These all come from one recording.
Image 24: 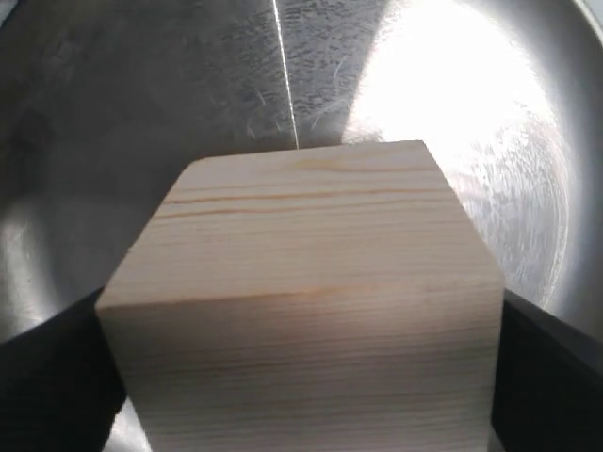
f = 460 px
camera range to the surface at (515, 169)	193 mm
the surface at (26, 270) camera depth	190 mm
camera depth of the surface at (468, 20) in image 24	179 mm
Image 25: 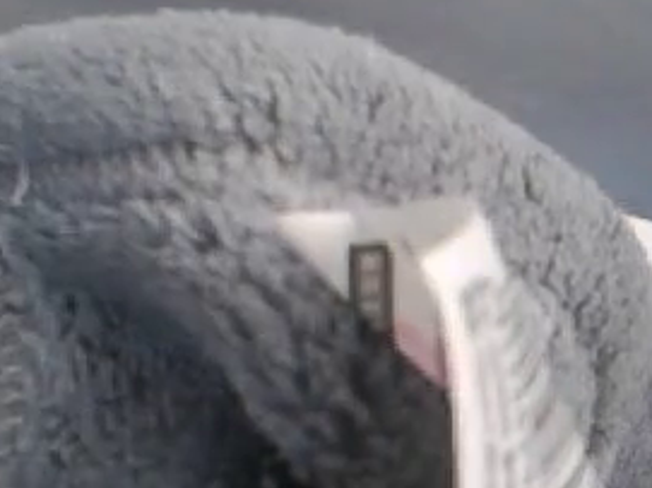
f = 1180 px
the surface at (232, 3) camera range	852 mm
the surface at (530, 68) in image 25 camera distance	794 mm
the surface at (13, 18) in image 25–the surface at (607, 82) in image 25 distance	487 mm
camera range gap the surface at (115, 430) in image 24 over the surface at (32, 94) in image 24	32 mm
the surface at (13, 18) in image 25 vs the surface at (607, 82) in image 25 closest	the surface at (607, 82) in image 25
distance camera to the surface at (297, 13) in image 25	836 mm
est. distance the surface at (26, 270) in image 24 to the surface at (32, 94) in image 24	70 mm
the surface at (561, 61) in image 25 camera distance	779 mm
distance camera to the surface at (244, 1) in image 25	848 mm
